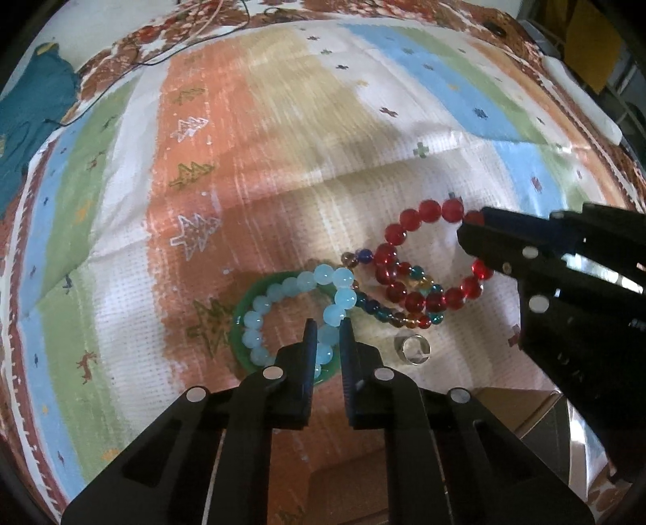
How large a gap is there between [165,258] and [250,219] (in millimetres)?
69

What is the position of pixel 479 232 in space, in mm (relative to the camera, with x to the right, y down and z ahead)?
(72, -16, 102)

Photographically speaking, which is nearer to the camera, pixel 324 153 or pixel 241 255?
pixel 241 255

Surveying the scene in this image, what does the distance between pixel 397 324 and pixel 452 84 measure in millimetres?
335

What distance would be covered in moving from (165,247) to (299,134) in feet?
0.46

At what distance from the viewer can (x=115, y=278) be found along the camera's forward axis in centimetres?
14.0

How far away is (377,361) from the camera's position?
0.09 meters

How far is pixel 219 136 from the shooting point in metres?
0.19

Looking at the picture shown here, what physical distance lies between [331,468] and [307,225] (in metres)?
0.16

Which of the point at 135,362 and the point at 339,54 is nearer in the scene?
the point at 135,362

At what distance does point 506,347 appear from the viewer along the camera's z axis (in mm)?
137

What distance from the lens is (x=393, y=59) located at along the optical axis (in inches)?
10.04

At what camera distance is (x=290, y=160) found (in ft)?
0.59

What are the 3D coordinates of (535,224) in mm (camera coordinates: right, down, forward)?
(98, -20, 85)

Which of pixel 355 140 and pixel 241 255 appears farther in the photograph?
pixel 355 140

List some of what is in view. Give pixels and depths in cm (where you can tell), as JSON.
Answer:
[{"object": "small silver ring", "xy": [411, 348]}, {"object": "green bangle", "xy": [238, 323]}, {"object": "red bead bracelet", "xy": [408, 225]}, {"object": "light blue bead bracelet", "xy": [298, 283]}, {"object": "striped cloth", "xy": [282, 170], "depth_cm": 17.8}]

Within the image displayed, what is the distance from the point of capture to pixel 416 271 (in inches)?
6.25

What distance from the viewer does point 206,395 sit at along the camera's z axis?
6.5cm
